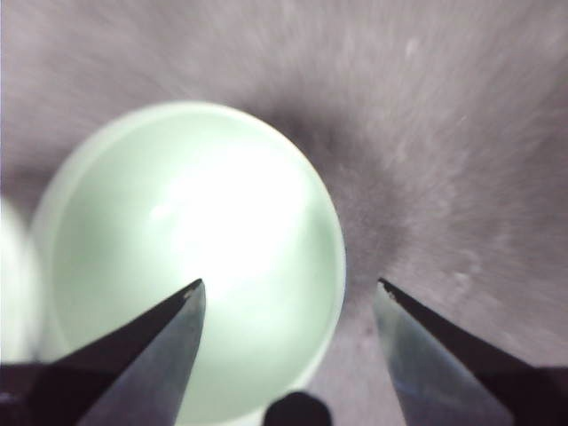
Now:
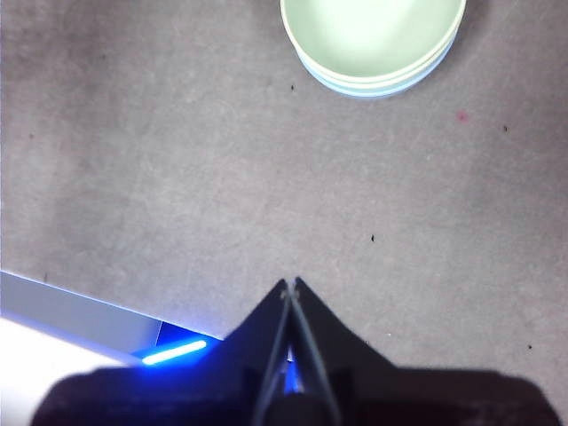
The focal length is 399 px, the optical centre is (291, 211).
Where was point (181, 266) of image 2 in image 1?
out of view
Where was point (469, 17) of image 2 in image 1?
out of view
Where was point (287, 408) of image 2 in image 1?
on the gripper
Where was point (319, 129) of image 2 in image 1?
out of view
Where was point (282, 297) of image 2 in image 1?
on the gripper
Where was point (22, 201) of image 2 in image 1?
out of view
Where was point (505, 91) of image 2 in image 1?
out of view
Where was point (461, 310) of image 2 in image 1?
out of view
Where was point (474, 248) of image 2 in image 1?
out of view
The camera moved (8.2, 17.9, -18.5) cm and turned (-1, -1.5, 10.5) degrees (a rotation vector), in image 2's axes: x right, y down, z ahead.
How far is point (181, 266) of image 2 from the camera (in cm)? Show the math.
In image 1: out of view, so can't triangulate
Depth ≈ 40.6 cm
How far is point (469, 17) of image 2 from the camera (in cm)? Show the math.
In image 1: out of view, so can't triangulate
Depth ≈ 36.6 cm
